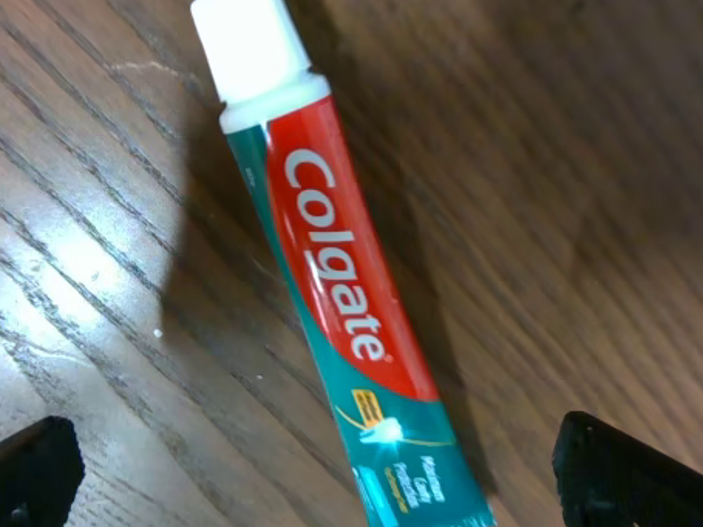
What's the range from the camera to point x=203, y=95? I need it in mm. Around 104 mm.
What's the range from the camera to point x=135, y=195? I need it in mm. Around 109 mm.
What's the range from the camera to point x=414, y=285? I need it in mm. Around 124 mm.
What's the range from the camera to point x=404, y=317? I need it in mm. Around 110 mm.
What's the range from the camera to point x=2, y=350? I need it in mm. Around 116 mm.
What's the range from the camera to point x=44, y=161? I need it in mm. Around 104 mm.
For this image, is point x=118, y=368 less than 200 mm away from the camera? Yes.
